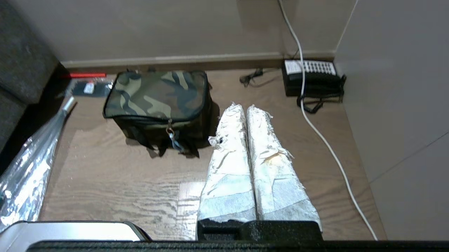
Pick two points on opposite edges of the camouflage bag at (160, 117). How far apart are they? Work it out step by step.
Actual span ≈ 29.1 cm
Endpoints: (160, 71), (160, 156)
Apparent span = 156 - 71 = 85 px
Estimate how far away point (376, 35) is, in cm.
64.1
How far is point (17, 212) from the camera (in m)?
0.668
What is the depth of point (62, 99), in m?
0.942
